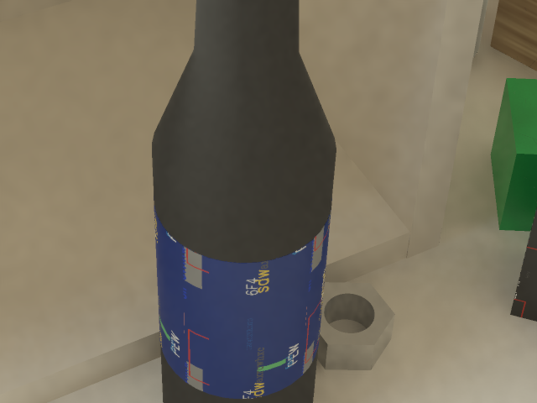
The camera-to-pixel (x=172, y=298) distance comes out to 47.1cm.
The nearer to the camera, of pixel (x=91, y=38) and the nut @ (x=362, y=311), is the nut @ (x=362, y=311).
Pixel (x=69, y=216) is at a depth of 58.5cm.
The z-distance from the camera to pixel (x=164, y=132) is 43.1cm.
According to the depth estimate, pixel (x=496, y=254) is 60.0cm from the camera.
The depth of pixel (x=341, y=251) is 57.6cm.
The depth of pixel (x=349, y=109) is 59.8cm.
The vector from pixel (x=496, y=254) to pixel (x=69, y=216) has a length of 18.6cm.
